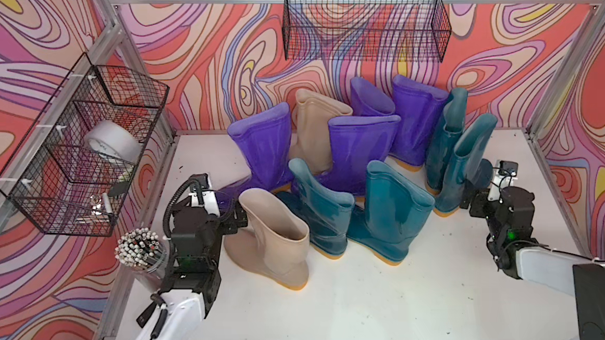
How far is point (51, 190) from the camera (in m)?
0.71
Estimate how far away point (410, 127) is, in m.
1.01
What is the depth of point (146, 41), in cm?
101.2
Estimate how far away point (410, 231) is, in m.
0.83
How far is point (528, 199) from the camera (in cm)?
72.3
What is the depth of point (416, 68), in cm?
111.0
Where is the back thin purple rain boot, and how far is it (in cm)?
(367, 98), 98.2 cm
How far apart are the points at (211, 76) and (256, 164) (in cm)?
35.2
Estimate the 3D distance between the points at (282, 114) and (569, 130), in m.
0.82
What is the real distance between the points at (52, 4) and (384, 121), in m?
0.72
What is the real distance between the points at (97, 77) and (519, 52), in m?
1.06
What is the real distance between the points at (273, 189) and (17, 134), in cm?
54.3
